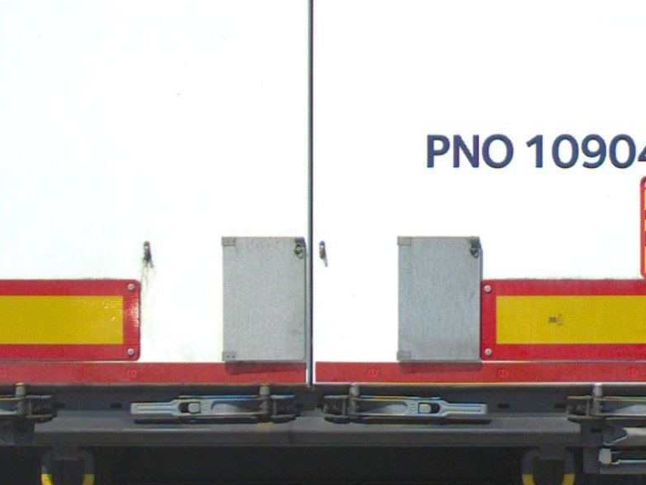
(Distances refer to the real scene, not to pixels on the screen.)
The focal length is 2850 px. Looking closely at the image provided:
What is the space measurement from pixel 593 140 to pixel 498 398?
835mm

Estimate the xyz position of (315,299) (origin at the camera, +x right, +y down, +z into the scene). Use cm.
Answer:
(-2, 14, 718)

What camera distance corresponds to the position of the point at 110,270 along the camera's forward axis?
24.2 ft

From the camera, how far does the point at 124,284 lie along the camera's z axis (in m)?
7.39

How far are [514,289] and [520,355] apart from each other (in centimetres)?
35

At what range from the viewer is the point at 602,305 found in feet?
23.0

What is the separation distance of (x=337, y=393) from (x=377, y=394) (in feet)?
0.32

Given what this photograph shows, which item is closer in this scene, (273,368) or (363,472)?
(273,368)

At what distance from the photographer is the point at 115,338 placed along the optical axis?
6.95 metres

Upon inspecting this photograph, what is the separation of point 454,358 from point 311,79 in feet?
2.65

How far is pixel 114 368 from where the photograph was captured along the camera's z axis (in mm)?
6955

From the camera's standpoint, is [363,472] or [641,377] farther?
[363,472]

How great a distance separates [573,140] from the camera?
24.3 feet

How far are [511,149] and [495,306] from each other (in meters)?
0.47

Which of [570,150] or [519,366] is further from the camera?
[570,150]

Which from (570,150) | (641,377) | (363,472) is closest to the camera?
(641,377)

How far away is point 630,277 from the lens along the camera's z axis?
23.8 ft

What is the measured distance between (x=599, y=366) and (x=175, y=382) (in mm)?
1039

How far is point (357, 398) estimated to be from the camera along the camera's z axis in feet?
22.8

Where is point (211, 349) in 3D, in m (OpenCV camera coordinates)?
(-0.29, 0.28, 7.38)

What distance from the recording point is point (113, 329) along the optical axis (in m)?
6.95

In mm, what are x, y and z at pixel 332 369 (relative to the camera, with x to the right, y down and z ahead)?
(27, 326, 7361)

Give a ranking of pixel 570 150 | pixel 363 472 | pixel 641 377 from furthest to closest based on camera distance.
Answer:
pixel 363 472 > pixel 570 150 > pixel 641 377
